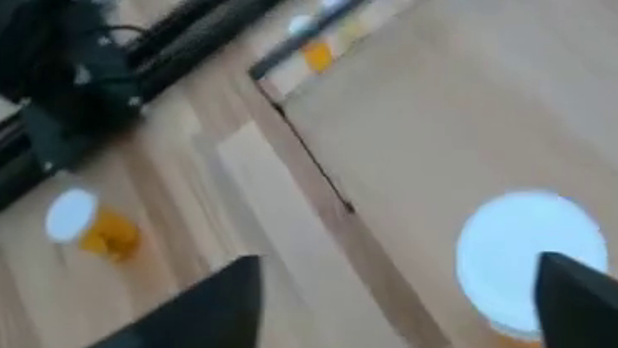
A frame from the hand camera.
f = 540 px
<question>Compared with the small bottle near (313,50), is the white cap near (72,210) on the right or the left in the picture?</question>
<answer>left</answer>
<question>Compared to the white cap near (72,210), is the small bottle down or up on screen?</question>
<answer>up</answer>
<question>Does moving the gripper forward 70 cm result in the fingertips passing the small bottle?</question>
<answer>Yep</answer>
